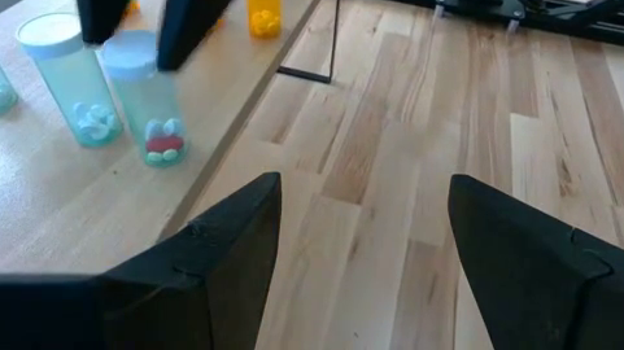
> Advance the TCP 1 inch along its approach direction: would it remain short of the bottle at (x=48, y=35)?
yes
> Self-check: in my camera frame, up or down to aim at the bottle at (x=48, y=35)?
Aiming the end effector at the bottle at (x=48, y=35) requires, in the camera image, a move up.
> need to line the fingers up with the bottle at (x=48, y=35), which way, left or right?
To grasp the bottle at (x=48, y=35), the jaws have to slide left.
